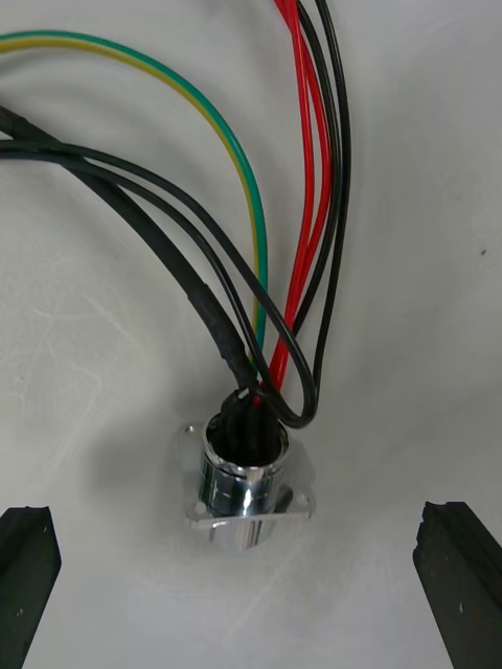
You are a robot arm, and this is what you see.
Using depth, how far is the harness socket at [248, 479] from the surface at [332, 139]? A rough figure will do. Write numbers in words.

three inches

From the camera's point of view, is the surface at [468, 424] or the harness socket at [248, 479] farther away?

the surface at [468, 424]

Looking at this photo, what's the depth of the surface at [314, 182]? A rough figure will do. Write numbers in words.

four inches

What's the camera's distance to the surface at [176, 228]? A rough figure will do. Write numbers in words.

four inches

